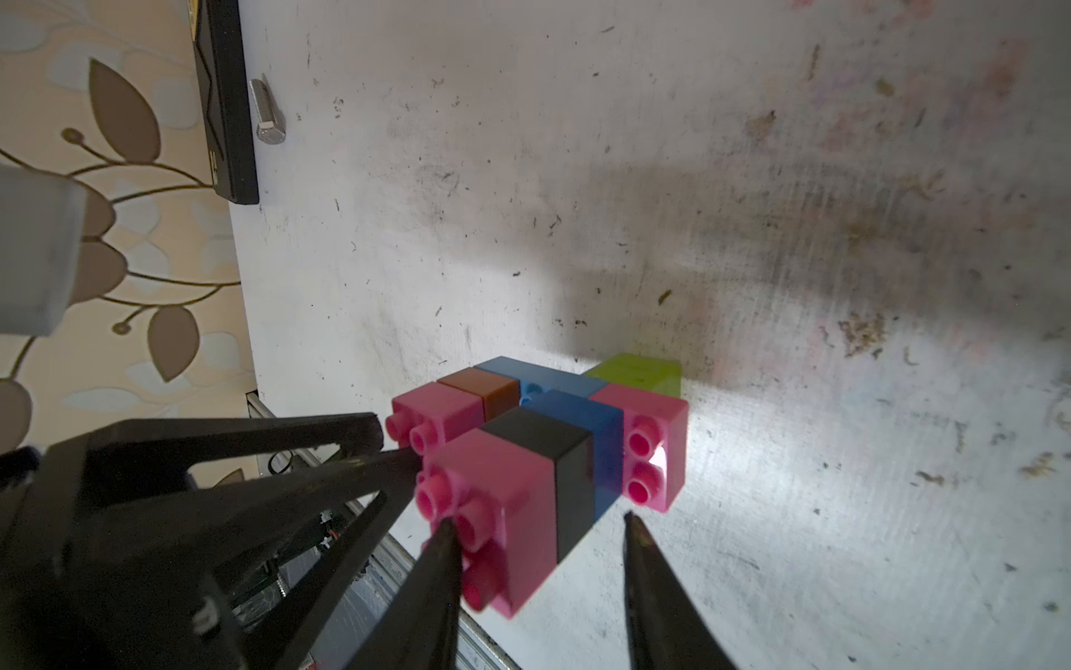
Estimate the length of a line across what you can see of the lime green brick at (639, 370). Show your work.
Physical size: about 3.5 cm
Edge pixels: (603, 362), (681, 380)
Apparent size = sqrt((681 - 603)^2 + (380 - 362)^2) = 80 px
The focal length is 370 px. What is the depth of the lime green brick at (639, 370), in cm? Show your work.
Distance from the camera = focal length * physical size / apparent size = 370 * 3.5 / 80 = 16.2 cm
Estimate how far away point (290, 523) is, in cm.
11.7
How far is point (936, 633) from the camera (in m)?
0.132
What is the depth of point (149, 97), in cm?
49.3
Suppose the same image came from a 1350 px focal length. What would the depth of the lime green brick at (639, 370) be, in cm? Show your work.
Distance from the camera = focal length * physical size / apparent size = 1350 * 3.5 / 80 = 59.1 cm
